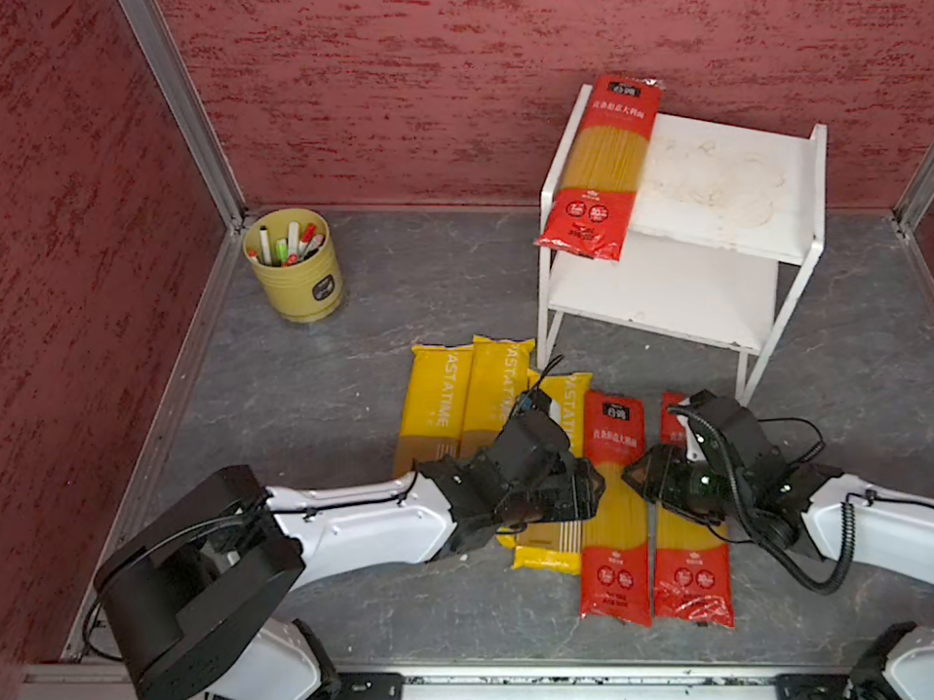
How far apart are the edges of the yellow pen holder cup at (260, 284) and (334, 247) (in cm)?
12.1
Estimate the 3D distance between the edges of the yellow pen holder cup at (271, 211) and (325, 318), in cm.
17.1
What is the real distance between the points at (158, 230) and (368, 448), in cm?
45.4
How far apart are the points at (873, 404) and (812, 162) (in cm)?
40.6
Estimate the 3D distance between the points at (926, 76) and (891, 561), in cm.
78.6
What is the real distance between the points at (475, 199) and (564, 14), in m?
0.395
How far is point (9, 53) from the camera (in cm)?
74.3
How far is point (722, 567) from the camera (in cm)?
83.9
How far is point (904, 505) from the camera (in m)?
0.566
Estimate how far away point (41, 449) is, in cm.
79.2
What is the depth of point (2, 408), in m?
0.735
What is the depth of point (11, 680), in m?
0.752
